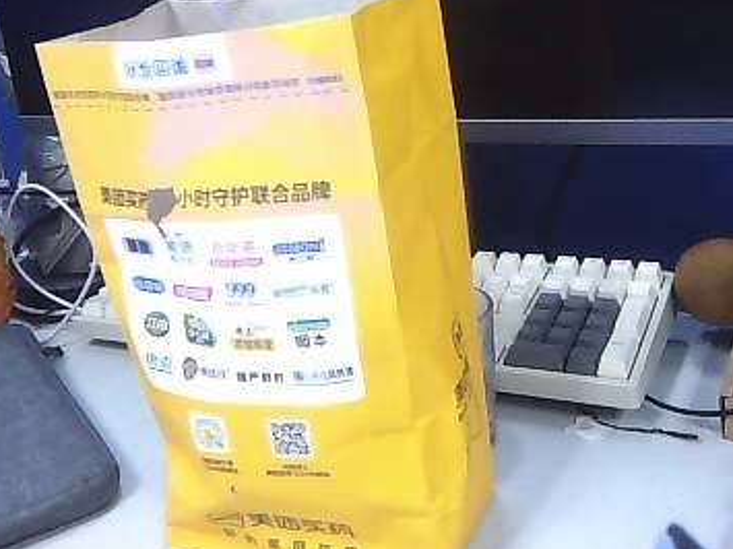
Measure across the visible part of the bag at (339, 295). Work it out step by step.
Physical span ~ 16.4 cm
Endpoints: (124, 326), (470, 277)
Span in the image = sqrt((470 - 124)**2 + (326 - 277)**2) = 349 px
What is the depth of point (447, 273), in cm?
43.2
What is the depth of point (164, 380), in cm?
43.6
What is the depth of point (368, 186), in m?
0.37
